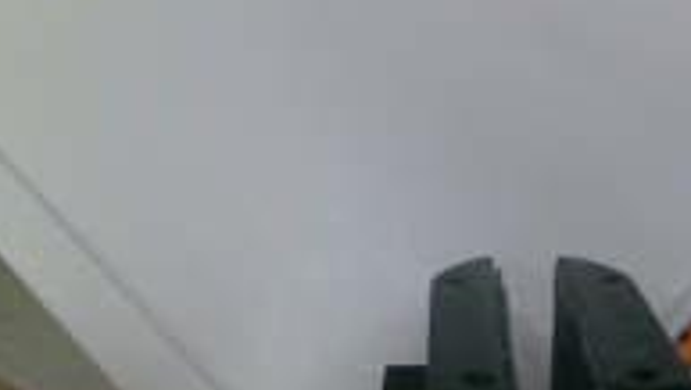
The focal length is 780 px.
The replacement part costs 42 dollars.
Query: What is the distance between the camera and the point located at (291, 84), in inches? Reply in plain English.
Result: Looks like 5.2 inches.
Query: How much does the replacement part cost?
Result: 42 dollars
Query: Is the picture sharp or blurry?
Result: The picture is rather soft and blurry, with little fine detail.
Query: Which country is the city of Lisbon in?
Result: Lisbon is in Portugal.
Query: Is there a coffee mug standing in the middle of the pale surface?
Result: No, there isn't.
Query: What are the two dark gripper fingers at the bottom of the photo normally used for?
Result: They are used for grasping and holding objects.
